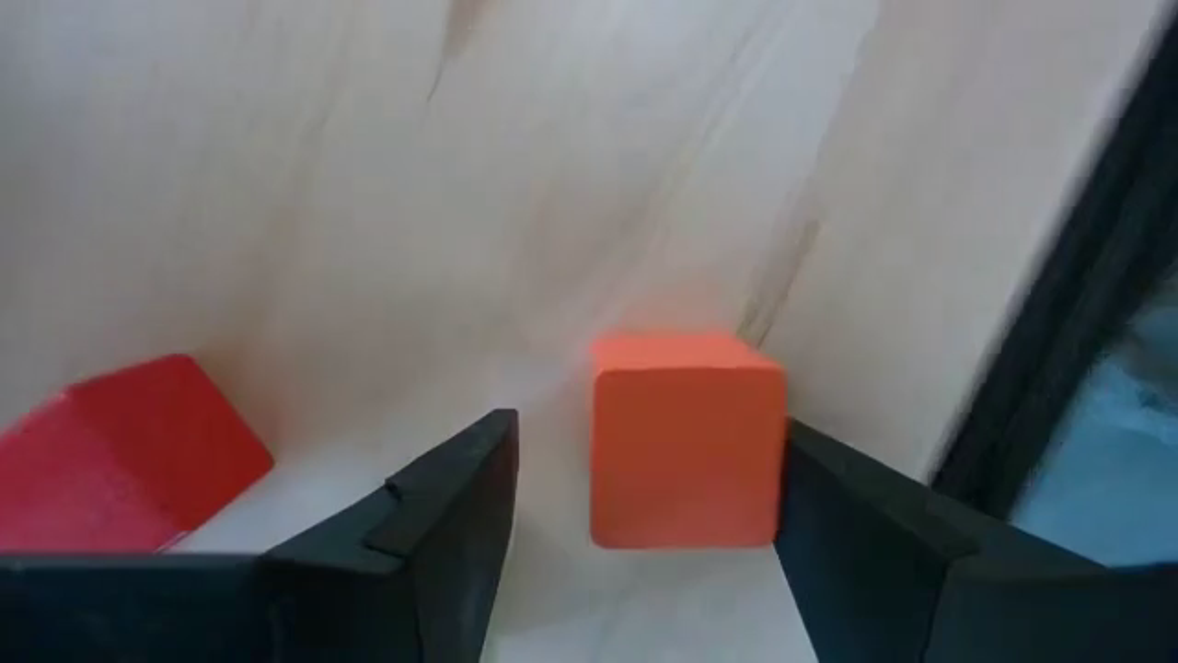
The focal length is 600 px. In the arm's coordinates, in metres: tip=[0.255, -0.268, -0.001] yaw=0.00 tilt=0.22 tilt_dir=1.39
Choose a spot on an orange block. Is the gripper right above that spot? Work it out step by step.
Orange block: at (689, 393)
Where the gripper would land: (648, 441)
Offset right in the image ≈ 0.003 m
Offset up in the image ≈ 0.014 m
Image right, in the arm's axes = (cos(yaw), sin(yaw)) = (cos(0.00), sin(0.00)) = (1.000, 0.000)
Image up, in the arm's axes = (-sin(yaw), cos(yaw)) = (0.000, 1.000)
Move = offset right × image right + offset up × image up = 0.003 × (1.000, 0.000) + 0.014 × (0.000, 1.000) = (0.003, 0.014) m
New position = tip + move = (0.255, -0.268) + (0.003, 0.014) = (0.258, -0.254) m
Distance to move = √(0.003² + 0.014²) = 0.014 m
Lined up (within 0.02 m)? 0.014 < 0.02, so yes
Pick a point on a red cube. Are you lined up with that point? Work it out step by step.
Red cube: at (129, 459)
Where the gripper would land: (648, 441)
Offset right in the image ≈ -0.084 m
Offset up in the image ≈ 0.003 m
Image right, in the arm's axes = (cos(yaw), sin(yaw)) = (cos(0.00), sin(0.00)) = (1.000, 0.000)
Image up, in the arm's axes = (-sin(yaw), cos(yaw)) = (0.000, 1.000)
Move = offset right × image right + offset up × image up = -0.084 × (1.000, 0.000) + 0.003 × (0.000, 1.000) = (-0.084, 0.003) m
New position = tip + move = (0.255, -0.268) + (-0.084, 0.003) = (0.171, -0.265) m
Distance to move = √((-0.084)² + 0.003²) = 0.084 m
Lined up (within 0.02 m)? 0.084 ≥ 0.02, so no
